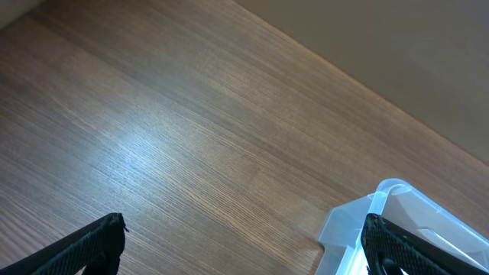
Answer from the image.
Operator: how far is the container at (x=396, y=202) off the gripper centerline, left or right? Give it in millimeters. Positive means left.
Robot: -188
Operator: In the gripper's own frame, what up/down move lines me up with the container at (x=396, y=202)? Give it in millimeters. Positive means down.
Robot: 135
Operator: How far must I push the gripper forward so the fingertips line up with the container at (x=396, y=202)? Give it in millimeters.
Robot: 171
